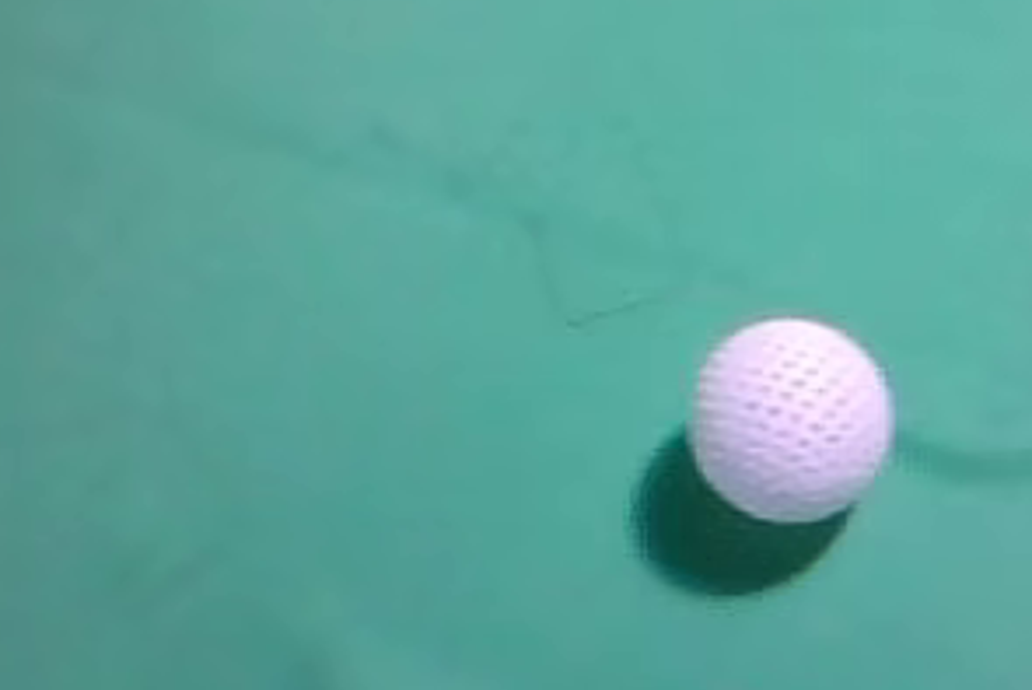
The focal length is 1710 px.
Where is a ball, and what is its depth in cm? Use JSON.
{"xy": [795, 418], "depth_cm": 32.6}
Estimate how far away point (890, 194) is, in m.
0.394
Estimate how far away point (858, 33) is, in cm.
41.5
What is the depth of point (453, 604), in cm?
36.1
